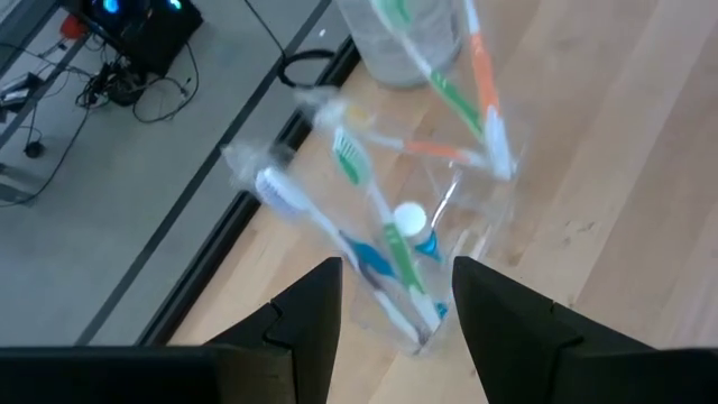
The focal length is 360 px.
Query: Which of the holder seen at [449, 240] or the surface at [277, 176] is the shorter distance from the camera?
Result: The surface at [277, 176].
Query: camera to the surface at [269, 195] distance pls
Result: 192 mm.
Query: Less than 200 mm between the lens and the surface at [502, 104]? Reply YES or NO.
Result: NO.
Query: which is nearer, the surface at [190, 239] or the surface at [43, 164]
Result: The surface at [190, 239].
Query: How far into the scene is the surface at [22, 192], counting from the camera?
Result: 2139 mm.
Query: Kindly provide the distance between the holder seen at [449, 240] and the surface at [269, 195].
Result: 175 mm.
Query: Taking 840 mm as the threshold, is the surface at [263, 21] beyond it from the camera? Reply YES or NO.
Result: YES.
